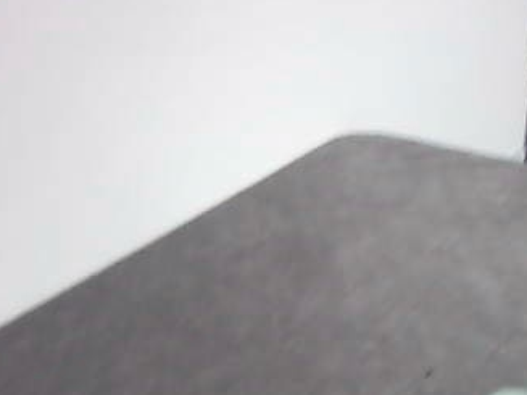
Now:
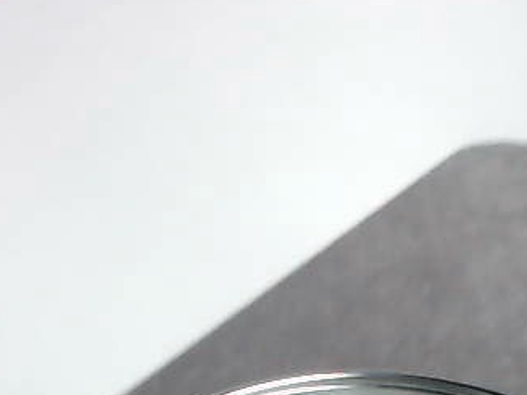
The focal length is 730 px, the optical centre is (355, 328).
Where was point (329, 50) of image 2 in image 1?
[200, 9]
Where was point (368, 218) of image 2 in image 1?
[237, 195]
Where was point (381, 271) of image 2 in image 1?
[246, 249]
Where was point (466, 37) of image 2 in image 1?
[348, 20]
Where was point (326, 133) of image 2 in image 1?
[193, 98]
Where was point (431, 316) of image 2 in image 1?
[295, 298]
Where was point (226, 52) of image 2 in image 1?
out of view
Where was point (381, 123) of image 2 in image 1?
[254, 96]
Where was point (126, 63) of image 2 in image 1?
out of view
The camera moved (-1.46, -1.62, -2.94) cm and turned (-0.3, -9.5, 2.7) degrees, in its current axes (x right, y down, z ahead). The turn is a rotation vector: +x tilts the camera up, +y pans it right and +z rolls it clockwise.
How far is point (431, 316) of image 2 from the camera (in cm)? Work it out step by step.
Match in image 1: (295, 298)
Lens distortion: small
Corrected for the turn = (295, 298) rotated by (0.3, 9.5, -2.7) degrees = (415, 294)
Shift in y = 294 - 316 = -22 px
Pixels from centre = 294 - 328 = -34 px
Depth = (focal length * move down - pixels from centre * move ahead) / shift = (730 * (-1.62) - (-34) * (-2.94)) / (-22) = (-1182.6 - 99.96) / (-22) = -1282.56 / (-22) = 58.3 cm
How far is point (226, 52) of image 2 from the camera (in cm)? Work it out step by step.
Match in image 1: out of view, so can't triangulate
Depth by eye ≈ 55.9 cm
